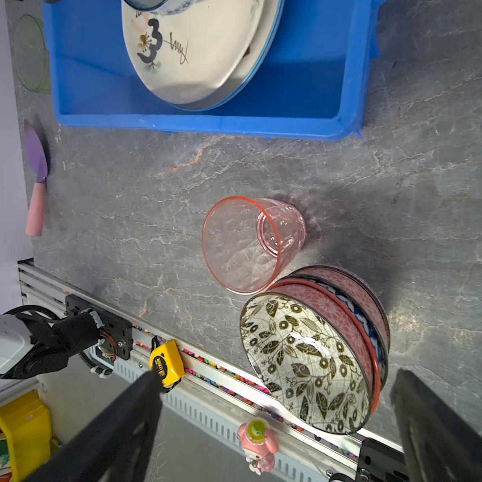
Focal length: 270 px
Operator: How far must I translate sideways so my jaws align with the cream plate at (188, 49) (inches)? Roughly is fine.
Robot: 4 inches to the left
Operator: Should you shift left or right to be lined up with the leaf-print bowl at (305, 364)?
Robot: Right
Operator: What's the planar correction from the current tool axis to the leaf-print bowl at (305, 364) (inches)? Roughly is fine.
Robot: 1 inch to the right / 5 inches down
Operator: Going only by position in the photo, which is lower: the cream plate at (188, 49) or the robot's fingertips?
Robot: The robot's fingertips
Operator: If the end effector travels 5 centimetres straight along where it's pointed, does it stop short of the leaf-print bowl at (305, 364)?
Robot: Yes
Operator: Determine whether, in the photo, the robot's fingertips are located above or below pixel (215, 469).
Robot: Above
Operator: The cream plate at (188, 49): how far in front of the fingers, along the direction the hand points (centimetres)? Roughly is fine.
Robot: 29 centimetres
